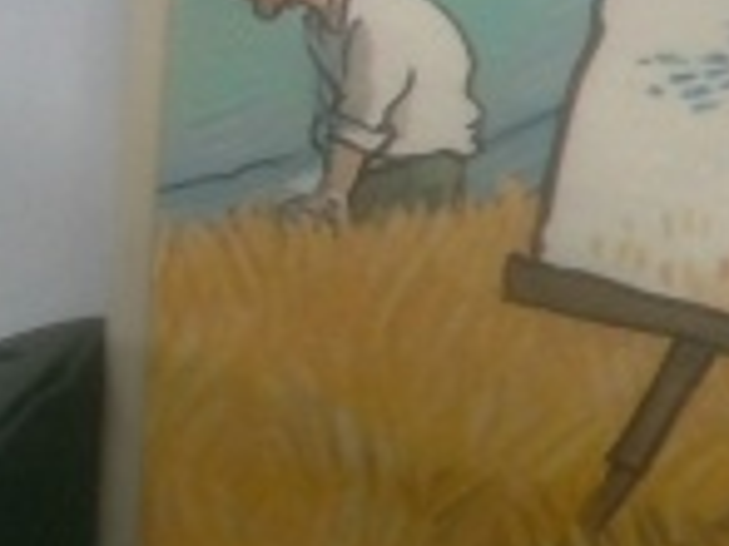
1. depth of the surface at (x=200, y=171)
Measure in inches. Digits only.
3.3
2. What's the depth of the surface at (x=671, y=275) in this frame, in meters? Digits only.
0.077
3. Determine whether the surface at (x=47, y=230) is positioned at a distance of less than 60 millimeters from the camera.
No.
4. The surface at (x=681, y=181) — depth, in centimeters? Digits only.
7.7
